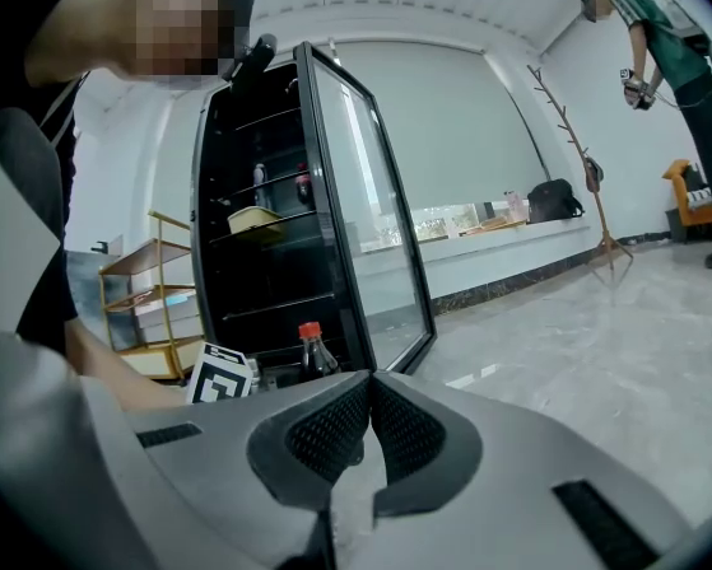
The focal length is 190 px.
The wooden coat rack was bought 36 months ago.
Distance of the spot at (465, 220) from the lens? 111.9 cm
how far away is the bottle at pixel (312, 350) from the camera in this shot 26.1 cm
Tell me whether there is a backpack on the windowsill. Yes, a black backpack is sitting on the windowsill.
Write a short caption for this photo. A gripper faces an open, mostly empty black fridge in a bright room.
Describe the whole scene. A gripper with dark textured pads is in the foreground of a bright room with a shiny tiled floor, and a tall black fridge stands open beyond it. One person is close by on the left, and another in a green top is at the upper right. A gold-framed shelf, a windowsill with a backpack and a wooden coat rack are also in view.
Quick check: how far is the spot at (468, 336) from the bottle at pixel (312, 350)? 56.6 cm
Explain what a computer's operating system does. An operating system manages a computer's hardware and lets other programs run on it.
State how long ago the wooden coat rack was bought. The wooden coat rack was bought 36 months ago.
Please report the distance between the lens and the spot at (468, 336). 59.6 cm
